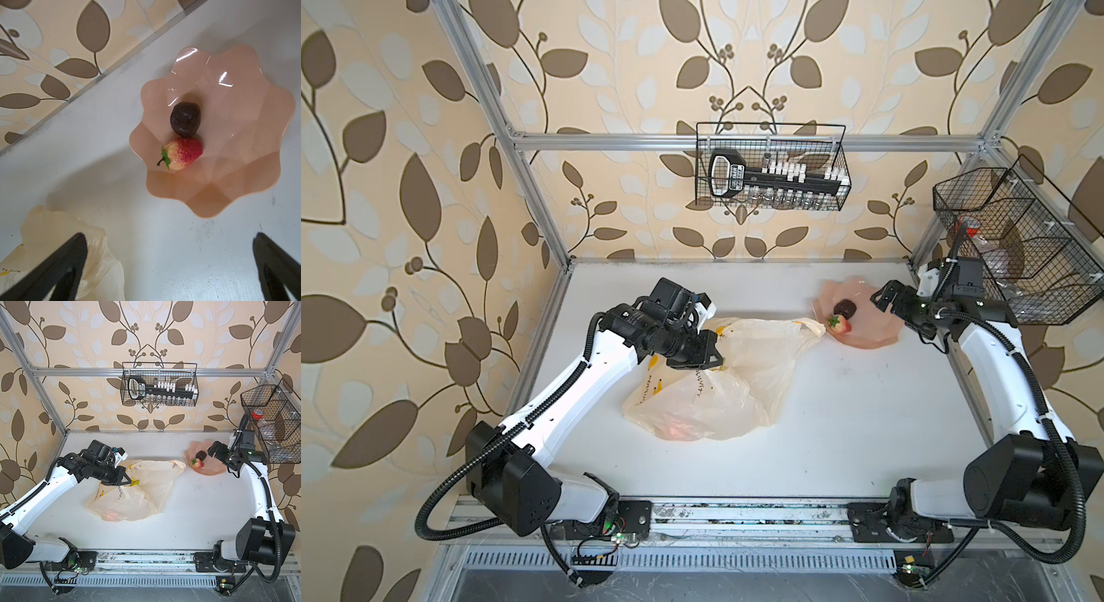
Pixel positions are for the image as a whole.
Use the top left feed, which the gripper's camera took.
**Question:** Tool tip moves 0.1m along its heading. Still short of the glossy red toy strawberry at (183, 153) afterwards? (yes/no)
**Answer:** yes

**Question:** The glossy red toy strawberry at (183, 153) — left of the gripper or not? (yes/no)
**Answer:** no

